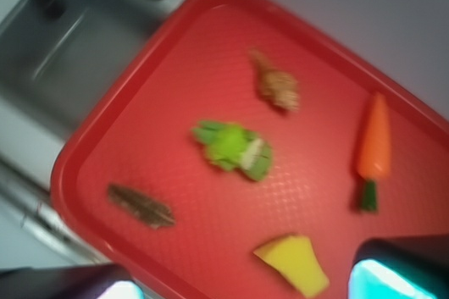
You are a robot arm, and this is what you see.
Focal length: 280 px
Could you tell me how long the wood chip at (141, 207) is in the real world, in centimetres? I'd say 6.5 centimetres.
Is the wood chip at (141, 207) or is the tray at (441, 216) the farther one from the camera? The tray, it's more distant.
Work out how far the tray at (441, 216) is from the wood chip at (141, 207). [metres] Straight line: 0.302 metres.
